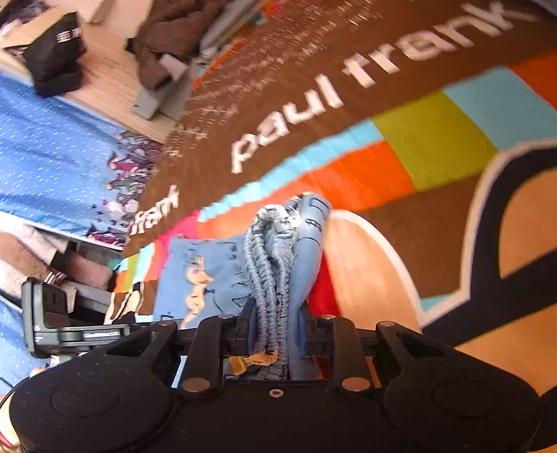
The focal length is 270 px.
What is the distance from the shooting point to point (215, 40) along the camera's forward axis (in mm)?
1049

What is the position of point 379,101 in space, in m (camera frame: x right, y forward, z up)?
(0.091, 0.217, 0.114)

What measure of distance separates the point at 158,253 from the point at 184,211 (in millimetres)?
97

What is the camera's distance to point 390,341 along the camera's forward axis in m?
0.07

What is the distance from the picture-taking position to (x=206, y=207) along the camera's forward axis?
37.9cm

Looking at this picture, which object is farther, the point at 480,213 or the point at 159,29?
the point at 159,29

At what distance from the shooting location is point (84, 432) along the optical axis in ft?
0.10

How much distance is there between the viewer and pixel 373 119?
0.703 feet

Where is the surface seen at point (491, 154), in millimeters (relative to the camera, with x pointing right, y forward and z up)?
(133, 128, 47)

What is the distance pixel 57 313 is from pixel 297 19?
28.14 inches

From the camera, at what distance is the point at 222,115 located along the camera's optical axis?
0.53 metres

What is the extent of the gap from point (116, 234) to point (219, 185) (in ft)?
2.71

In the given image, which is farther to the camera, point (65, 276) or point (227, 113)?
point (65, 276)

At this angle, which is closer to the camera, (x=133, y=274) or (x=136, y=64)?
(x=133, y=274)

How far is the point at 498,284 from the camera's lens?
0.10 metres

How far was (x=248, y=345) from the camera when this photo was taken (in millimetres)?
92

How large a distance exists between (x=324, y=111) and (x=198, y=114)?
1.712ft

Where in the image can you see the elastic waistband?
[272, 281]
